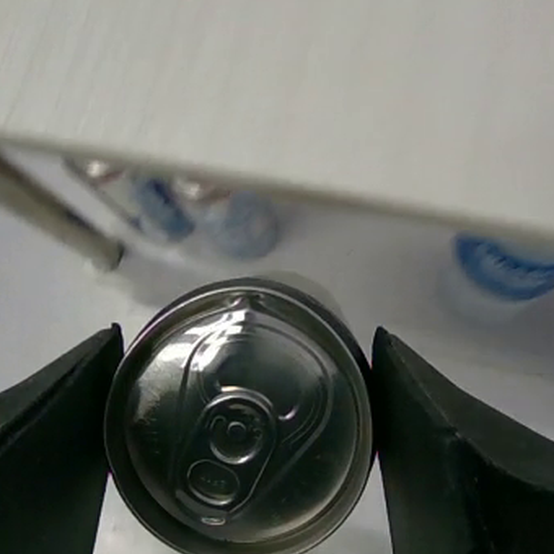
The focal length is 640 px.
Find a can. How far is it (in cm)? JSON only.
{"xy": [240, 416], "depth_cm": 12.2}
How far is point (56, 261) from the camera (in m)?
0.582
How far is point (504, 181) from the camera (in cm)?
18.1
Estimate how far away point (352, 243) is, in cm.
47.5
